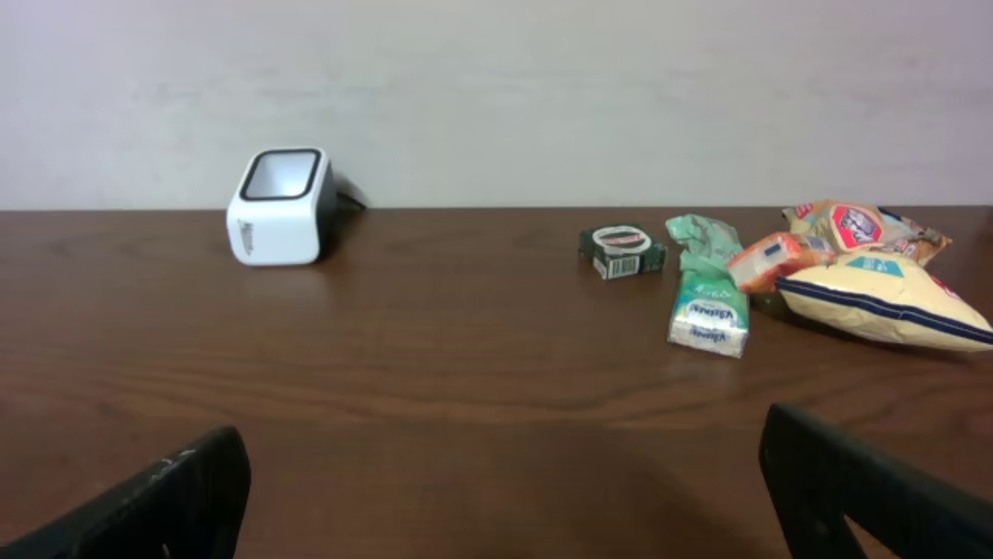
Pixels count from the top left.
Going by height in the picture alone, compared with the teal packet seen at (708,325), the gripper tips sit lower.
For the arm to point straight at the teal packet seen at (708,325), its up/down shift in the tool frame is 112 mm down.
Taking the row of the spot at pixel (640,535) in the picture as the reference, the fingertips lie above it.
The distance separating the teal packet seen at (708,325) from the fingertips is 313 mm.
